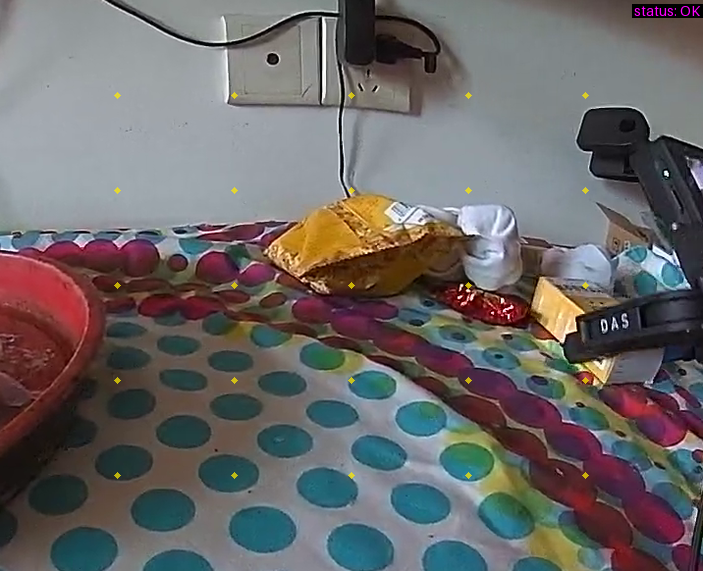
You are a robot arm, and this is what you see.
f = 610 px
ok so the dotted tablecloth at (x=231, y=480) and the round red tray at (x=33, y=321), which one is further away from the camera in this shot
the round red tray
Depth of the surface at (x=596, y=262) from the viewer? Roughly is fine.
about 444 millimetres
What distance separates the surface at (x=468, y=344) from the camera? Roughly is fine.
about 373 millimetres
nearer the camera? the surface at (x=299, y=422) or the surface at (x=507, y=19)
the surface at (x=299, y=422)
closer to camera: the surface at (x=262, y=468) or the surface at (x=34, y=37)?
the surface at (x=262, y=468)
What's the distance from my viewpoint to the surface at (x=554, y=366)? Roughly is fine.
about 360 millimetres
